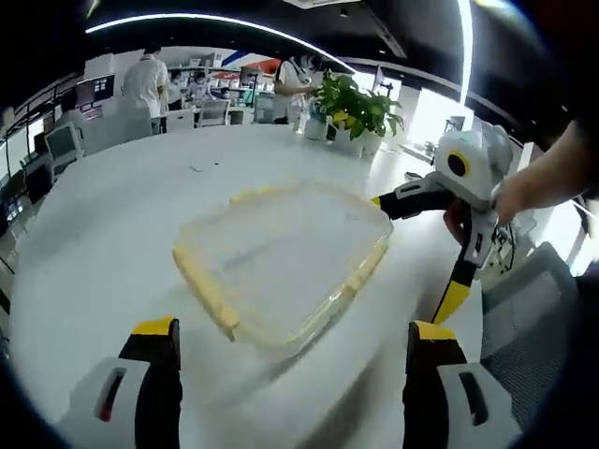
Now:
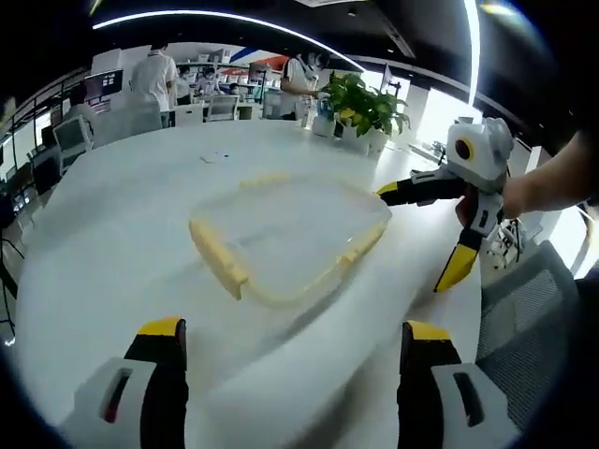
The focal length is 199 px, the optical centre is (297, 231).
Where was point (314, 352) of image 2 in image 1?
[316, 373]
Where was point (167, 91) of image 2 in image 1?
[158, 96]
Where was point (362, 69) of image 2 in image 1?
[353, 71]
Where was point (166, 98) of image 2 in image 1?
[157, 104]
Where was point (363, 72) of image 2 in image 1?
[354, 74]
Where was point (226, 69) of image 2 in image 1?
[217, 73]
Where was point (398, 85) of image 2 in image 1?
[390, 86]
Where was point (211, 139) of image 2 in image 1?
[201, 146]
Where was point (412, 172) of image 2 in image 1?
[406, 175]
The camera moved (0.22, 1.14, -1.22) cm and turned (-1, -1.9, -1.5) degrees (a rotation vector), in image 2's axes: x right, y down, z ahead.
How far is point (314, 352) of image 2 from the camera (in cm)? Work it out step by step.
Same point in image 1: (316, 373)
Lens distortion: too large to triangulate
Estimated depth ≈ 13.5 cm
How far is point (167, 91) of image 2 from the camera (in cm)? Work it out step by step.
Same point in image 1: (158, 96)
Lens distortion: too large to triangulate
Estimated depth ≈ 164.4 cm
